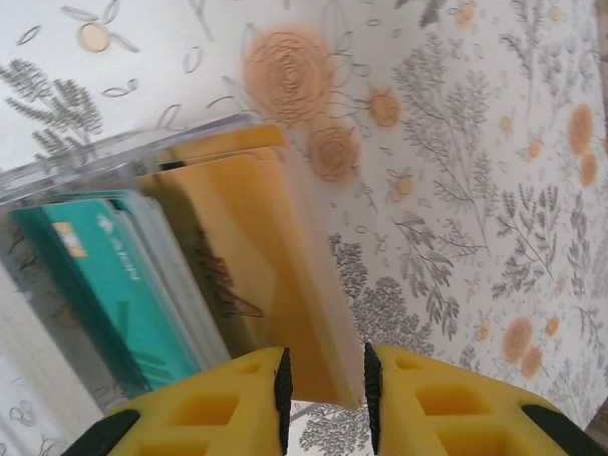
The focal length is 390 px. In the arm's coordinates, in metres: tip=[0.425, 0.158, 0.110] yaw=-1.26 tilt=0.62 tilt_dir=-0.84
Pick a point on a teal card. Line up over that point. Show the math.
Teal card: at (100, 275)
Spot straight below the gripper: (279, 322)
Offset right in the image ≈ -0.043 m
Offset up in the image ≈ 0.018 m
Image right, in the arm's axes = (cos(yaw), sin(yaw)) = (cos(-1.26), sin(-1.26)) = (0.306, -0.952)
Image up, in the arm's axes = (-sin(yaw), cos(yaw)) = (0.952, 0.306)
Move = offset right × image right + offset up × image up = -0.043 × (0.306, -0.952) + 0.018 × (0.952, 0.306) = (0.004, 0.046) m
Target = tip + move = (0.425, 0.158) + (0.004, 0.046) = (0.429, 0.204) m
Length of the move = √(0.004² + 0.046²) = 0.046 m
Lined up to begin with (within 0.02 m)? 0.046 ≥ 0.02, so no
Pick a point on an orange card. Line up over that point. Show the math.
Orange card: at (236, 245)
Spot straight below the gripper: (279, 322)
Offset right in the image ≈ -0.009 m
Offset up in the image ≈ 0.023 m
Image right, in the arm's axes = (cos(yaw), sin(yaw)) = (cos(-1.26), sin(-1.26)) = (0.306, -0.952)
Image up, in the arm's axes = (-sin(yaw), cos(yaw)) = (0.952, 0.306)
Move = offset right × image right + offset up × image up = -0.009 × (0.306, -0.952) + 0.023 × (0.952, 0.306) = (0.019, 0.016) m
Target = tip + move = (0.425, 0.158) + (0.019, 0.016) = (0.444, 0.174) m
Length of the move = √(0.019² + 0.016²) = 0.025 m
Lined up to begin with (within 0.02 m)? 0.025 ≥ 0.02, so no
